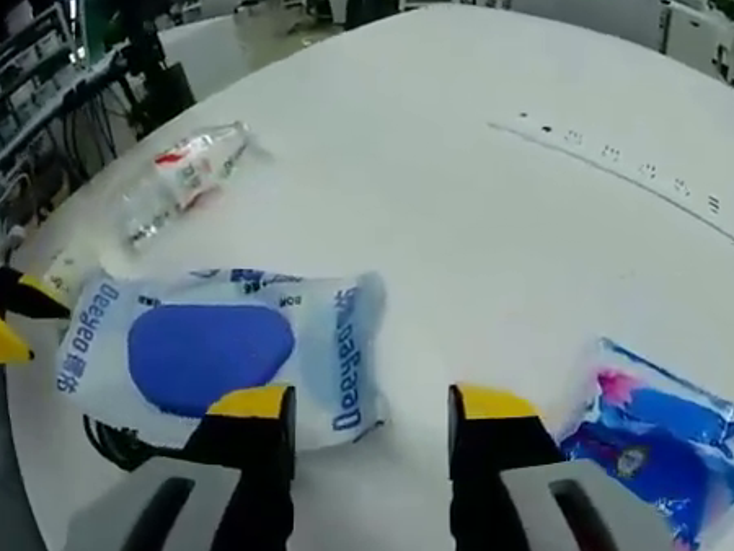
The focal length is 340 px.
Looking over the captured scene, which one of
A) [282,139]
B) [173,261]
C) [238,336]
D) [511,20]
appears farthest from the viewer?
[511,20]

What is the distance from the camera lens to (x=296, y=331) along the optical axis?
0.625ft

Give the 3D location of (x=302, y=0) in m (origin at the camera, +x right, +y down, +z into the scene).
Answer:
(-0.818, -3.425, 3.249)

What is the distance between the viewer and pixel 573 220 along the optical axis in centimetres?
22.0

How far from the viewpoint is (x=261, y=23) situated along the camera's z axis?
342.2 cm

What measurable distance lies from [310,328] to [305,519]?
10.7cm

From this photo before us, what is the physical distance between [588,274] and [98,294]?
0.34 metres

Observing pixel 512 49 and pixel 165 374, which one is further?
pixel 512 49

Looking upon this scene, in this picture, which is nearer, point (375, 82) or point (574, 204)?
point (574, 204)

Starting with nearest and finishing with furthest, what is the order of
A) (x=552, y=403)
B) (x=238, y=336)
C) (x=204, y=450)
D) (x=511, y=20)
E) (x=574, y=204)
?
(x=204, y=450) → (x=552, y=403) → (x=238, y=336) → (x=574, y=204) → (x=511, y=20)

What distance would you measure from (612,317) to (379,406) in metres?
0.15

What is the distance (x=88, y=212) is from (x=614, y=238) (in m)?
0.57

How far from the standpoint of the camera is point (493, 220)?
232 mm

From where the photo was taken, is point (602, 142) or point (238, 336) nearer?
point (238, 336)

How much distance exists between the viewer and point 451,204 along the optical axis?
24.8 cm

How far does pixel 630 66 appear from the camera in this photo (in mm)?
386

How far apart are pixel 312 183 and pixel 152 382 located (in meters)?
0.21

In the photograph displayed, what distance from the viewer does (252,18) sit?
344.1 centimetres

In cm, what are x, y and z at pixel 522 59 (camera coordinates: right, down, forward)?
(24.4, -32.3, 41.1)

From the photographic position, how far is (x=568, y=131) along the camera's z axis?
0.28 m

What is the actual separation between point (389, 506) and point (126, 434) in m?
0.14

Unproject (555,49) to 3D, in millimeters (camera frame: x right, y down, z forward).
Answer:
(335, -382, 436)

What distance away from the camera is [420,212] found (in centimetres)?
24.8
